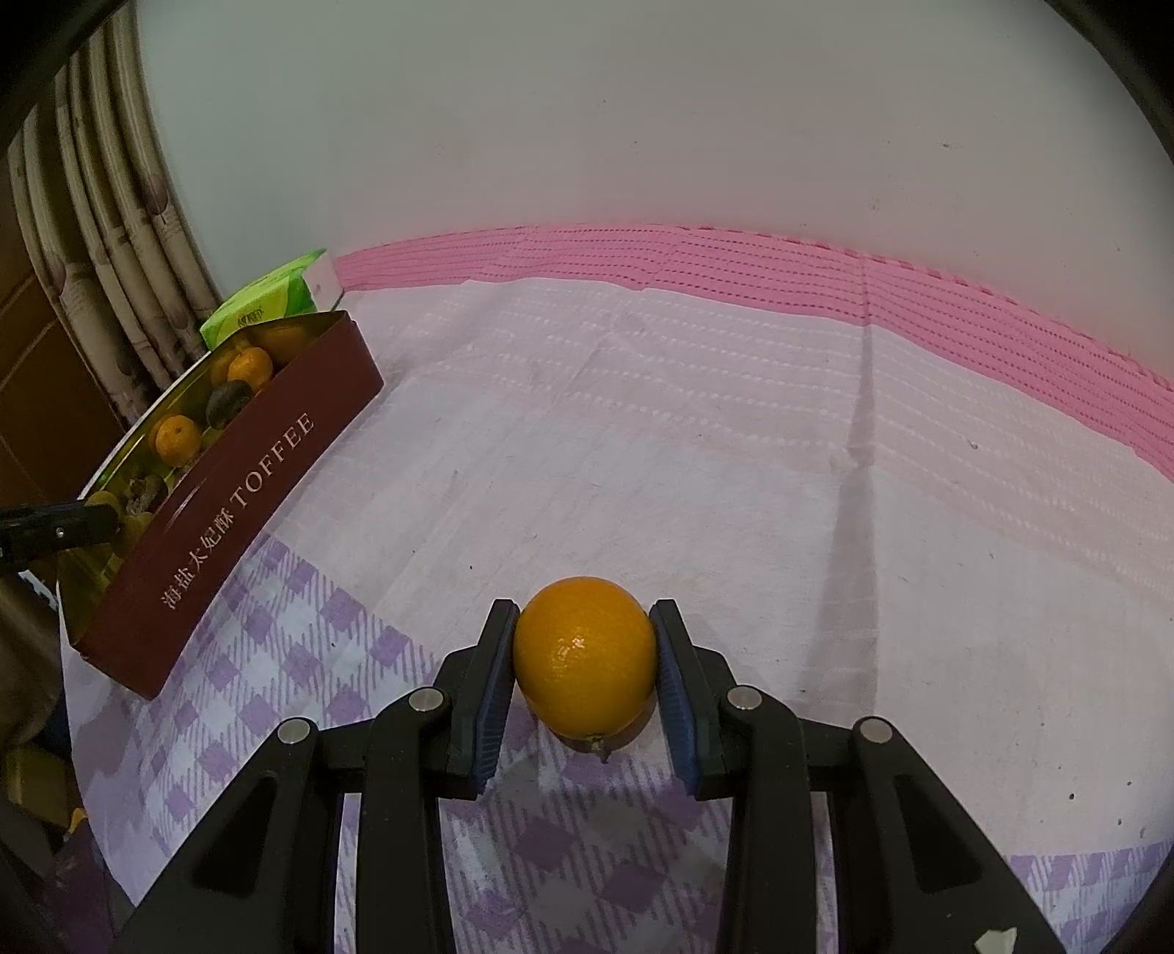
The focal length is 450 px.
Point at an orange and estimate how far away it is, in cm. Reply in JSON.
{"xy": [585, 643], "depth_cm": 9.4}
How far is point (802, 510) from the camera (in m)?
0.14
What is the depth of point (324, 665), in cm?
13.0
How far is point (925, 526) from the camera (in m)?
0.13
